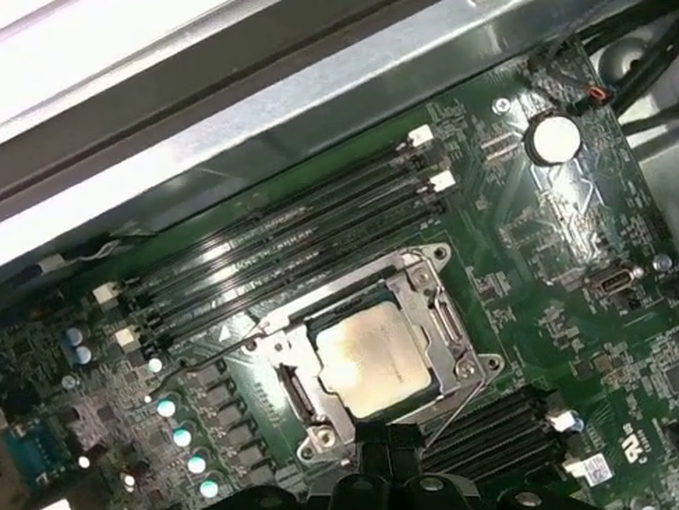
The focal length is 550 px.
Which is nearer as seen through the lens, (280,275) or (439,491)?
(439,491)

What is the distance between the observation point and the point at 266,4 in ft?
0.308

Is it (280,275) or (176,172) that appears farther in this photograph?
(280,275)

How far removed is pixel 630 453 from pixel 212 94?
254mm

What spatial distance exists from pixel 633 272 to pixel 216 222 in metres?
0.184

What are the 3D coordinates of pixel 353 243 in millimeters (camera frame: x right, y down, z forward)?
(6, -5, 246)

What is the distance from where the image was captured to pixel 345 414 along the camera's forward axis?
248 millimetres

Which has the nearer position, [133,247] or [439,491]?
[439,491]

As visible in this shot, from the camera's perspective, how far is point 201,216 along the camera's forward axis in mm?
249

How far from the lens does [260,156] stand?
0.637 feet

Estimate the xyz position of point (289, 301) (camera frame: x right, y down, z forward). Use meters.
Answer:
(-0.022, 0.021, 0.250)

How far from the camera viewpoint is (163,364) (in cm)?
25.4

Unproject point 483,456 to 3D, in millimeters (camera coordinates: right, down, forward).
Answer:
(66, 92, 252)

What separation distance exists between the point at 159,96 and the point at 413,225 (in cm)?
16.0

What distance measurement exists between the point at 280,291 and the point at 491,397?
0.108m

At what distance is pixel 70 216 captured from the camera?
0.099m

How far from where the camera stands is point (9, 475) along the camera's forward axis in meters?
0.244

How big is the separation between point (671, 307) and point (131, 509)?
267 mm

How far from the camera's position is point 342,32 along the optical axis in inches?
3.73

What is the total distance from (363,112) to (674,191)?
15.9 centimetres

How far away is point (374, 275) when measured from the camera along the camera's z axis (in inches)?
9.70
